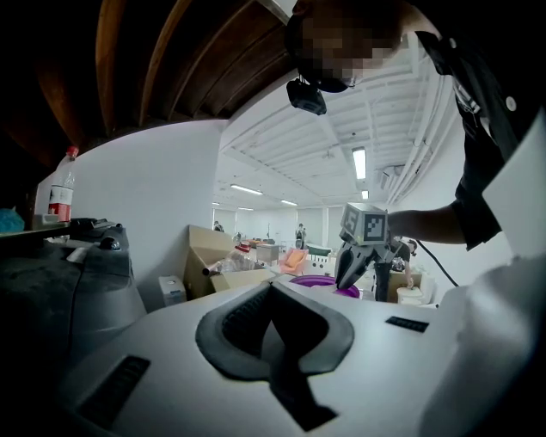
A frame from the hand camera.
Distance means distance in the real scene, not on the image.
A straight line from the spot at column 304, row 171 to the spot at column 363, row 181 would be 1.64 metres long.
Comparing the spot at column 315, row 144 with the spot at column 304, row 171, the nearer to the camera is the spot at column 315, row 144.
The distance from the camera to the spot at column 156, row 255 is 0.89 metres.
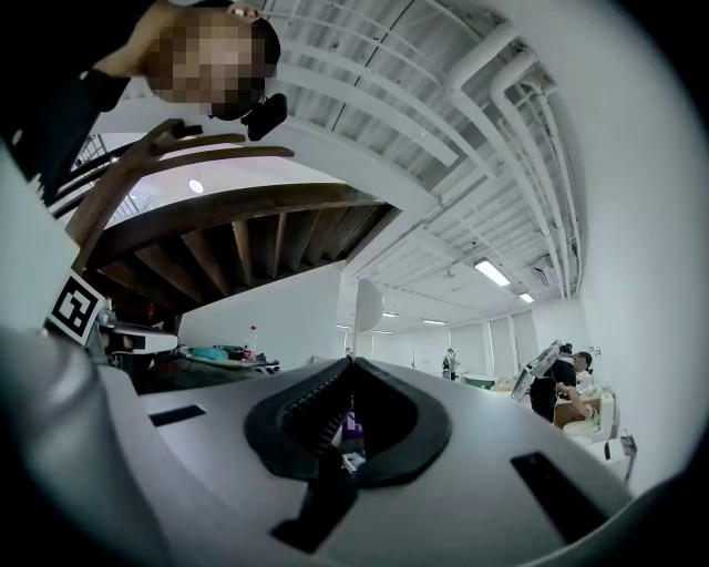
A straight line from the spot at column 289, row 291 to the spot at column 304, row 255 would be 0.47 metres long.
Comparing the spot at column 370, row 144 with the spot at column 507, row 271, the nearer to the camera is the spot at column 370, row 144.
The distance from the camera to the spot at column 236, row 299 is 1.58 metres.
